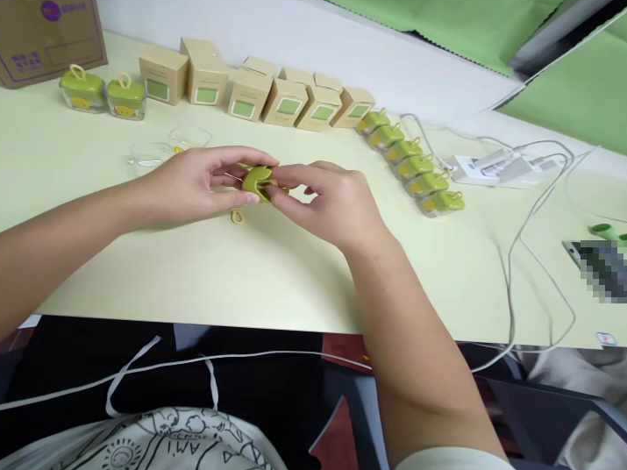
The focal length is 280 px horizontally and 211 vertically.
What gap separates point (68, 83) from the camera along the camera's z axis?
281 mm

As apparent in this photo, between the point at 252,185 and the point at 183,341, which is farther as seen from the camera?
the point at 183,341

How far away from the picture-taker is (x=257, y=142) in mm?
415

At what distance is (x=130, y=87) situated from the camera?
0.311 metres

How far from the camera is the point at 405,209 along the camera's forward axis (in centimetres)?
48.0

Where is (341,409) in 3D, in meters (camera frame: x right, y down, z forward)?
(0.039, 0.354, 0.446)

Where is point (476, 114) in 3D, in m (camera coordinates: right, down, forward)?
(0.337, -0.341, 0.671)

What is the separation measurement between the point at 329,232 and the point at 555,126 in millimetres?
740

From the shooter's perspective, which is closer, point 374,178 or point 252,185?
point 252,185

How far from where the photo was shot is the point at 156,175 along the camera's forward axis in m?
0.218

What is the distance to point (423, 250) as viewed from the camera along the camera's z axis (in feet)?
1.492

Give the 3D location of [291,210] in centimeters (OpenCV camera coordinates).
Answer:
(-2.3, -3.1, 26.9)

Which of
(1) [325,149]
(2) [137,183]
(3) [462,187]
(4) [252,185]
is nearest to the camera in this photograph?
(2) [137,183]

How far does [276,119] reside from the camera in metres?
0.447

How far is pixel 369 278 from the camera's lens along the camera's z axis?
27.8 centimetres

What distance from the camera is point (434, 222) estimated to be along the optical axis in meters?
0.488

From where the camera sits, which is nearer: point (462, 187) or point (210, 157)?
point (210, 157)

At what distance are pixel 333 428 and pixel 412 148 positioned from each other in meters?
0.611

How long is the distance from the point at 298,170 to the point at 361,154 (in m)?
0.297

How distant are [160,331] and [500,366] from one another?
33.33 inches

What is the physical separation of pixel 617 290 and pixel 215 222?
2.722ft

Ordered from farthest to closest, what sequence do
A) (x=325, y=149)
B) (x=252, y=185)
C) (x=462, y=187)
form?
(x=462, y=187) > (x=325, y=149) > (x=252, y=185)

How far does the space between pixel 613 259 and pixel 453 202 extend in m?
0.477
